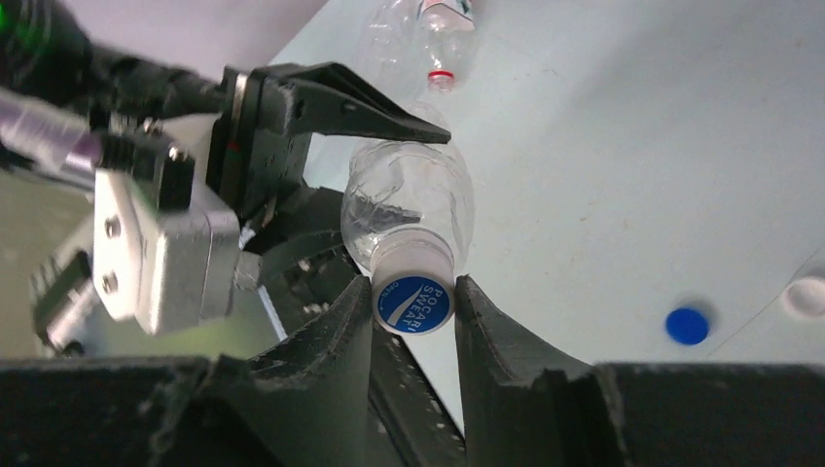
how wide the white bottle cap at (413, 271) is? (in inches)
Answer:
1.0 inches
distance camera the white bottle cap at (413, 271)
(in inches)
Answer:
5.2 inches
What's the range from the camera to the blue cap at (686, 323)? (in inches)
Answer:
13.3 inches
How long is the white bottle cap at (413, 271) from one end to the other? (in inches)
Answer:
1.5 inches
